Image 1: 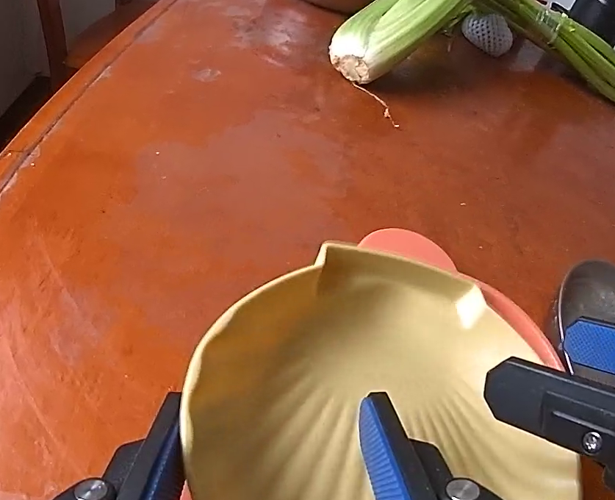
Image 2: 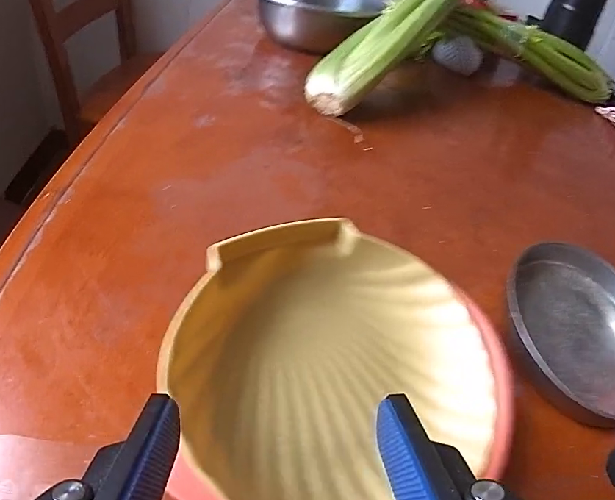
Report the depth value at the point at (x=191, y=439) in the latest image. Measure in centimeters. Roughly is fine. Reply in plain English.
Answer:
The camera is separated from the point at (x=191, y=439) in the latest image by 14 cm.
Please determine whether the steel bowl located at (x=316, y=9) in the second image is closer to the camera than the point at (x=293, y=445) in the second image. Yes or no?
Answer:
no
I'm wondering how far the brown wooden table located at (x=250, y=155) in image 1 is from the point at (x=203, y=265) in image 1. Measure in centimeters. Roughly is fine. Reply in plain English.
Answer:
The point at (x=203, y=265) in image 1 and the brown wooden table located at (x=250, y=155) in image 1 are 8 cm apart.
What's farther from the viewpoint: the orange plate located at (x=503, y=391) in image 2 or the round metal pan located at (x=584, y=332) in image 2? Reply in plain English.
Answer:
Of the pair the orange plate located at (x=503, y=391) in image 2 and the round metal pan located at (x=584, y=332) in image 2, the one farther out is the round metal pan.
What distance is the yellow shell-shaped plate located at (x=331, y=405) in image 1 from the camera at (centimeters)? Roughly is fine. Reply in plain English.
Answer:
Along the camera's viewing axis, the yellow shell-shaped plate located at (x=331, y=405) in image 1 is 13 cm out.
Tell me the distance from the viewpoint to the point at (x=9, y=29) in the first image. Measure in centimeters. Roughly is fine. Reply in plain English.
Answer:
The depth of the point at (x=9, y=29) in the first image is 90 cm.
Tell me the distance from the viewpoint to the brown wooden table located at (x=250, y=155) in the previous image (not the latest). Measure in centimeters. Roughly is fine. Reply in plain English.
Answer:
The z-distance from the camera to the brown wooden table located at (x=250, y=155) in the previous image (not the latest) is 24 cm.
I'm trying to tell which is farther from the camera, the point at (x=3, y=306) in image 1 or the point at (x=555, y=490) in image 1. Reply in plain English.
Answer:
Given the point at (x=3, y=306) in image 1 and the point at (x=555, y=490) in image 1, the farther one from the lens is the point at (x=3, y=306) in image 1.
